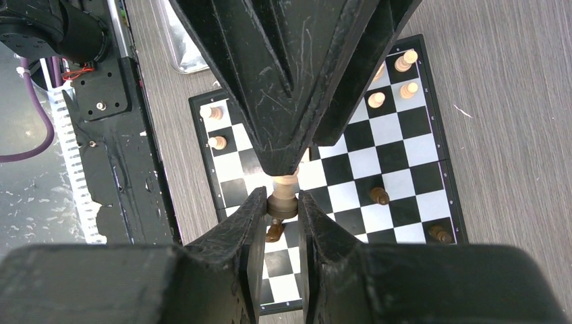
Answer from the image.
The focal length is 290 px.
<question>What distance separates the spot at pixel (94, 30) from the camera, in centimeters? A rough figure will do.</question>
<answer>35</answer>
<question>Which sits in front relative to the camera, the spot at pixel (234, 174) or the spot at pixel (330, 92)?</question>
<answer>spot at pixel (330, 92)</answer>
<question>I'd like the distance from the camera to the spot at pixel (106, 223). (Unit: centimeters) A rough figure will do.</question>
<answer>39</answer>
<question>How far into the scene is the spot at pixel (15, 225), counting from the camera, in centimeters? A rough figure will do.</question>
<answer>41</answer>
<question>Estimate how far from the lens the spot at pixel (494, 60) is. (Unit: centimeters) A rough figure will do.</question>
<answer>33</answer>
<question>distance from camera to the spot at pixel (180, 42), in centimeters? A rough figure will do.</question>
<answer>37</answer>
<question>how far the spot at pixel (494, 60) from the spot at pixel (234, 174)
(Unit: centimeters) A rough figure will do.</question>
<answer>33</answer>
<question>How far is the spot at pixel (330, 92) to the spot at pixel (15, 225), in centimeters? A rough figure will do.</question>
<answer>52</answer>
